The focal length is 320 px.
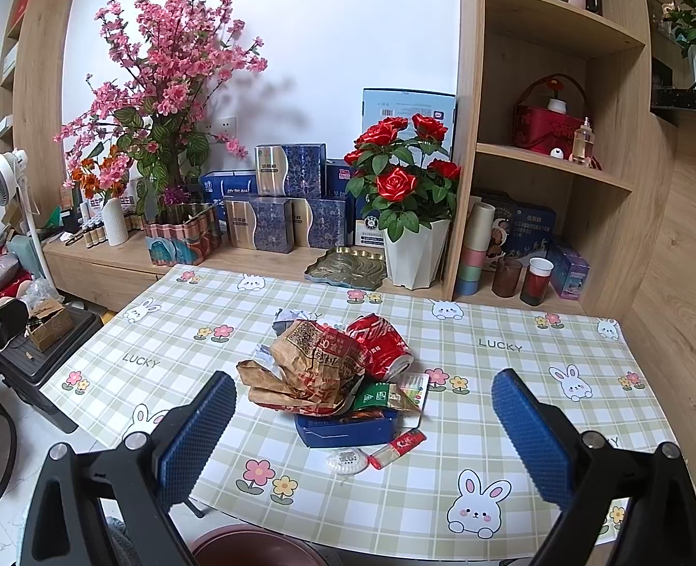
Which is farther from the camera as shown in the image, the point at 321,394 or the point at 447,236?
the point at 447,236

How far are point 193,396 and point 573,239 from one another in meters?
1.058

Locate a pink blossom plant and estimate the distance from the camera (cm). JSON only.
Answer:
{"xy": [167, 82], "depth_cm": 74.8}

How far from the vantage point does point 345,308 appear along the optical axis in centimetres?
67.7

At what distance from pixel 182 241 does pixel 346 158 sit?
1.797ft

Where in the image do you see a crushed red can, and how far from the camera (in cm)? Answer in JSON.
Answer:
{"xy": [380, 345], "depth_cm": 48.1}

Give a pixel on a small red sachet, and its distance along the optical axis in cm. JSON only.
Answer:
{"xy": [398, 449], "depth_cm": 37.6}

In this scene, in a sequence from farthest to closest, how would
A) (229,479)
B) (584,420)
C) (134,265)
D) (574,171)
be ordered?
(134,265), (574,171), (584,420), (229,479)

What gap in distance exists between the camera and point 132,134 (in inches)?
33.37

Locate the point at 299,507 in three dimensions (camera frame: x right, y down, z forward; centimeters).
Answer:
(-6.1, 26.6, 30.9)

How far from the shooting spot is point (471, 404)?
0.449m

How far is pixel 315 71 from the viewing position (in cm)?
88.2

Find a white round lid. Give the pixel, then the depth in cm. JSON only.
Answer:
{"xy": [346, 463], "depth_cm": 35.4}

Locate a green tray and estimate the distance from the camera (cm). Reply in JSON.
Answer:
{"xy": [344, 265], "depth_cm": 91.2}

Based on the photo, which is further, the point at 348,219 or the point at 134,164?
the point at 134,164

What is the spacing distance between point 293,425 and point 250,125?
40.01 inches

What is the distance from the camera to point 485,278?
2.822 feet

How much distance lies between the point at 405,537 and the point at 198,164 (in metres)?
1.304

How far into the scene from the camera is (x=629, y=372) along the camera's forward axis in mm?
462

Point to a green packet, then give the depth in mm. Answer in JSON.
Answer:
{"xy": [378, 397], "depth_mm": 406}

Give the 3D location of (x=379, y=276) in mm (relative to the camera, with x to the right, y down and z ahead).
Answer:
(86, -18, 861)

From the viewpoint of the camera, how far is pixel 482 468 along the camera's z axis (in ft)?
1.142

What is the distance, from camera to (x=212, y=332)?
0.596 metres
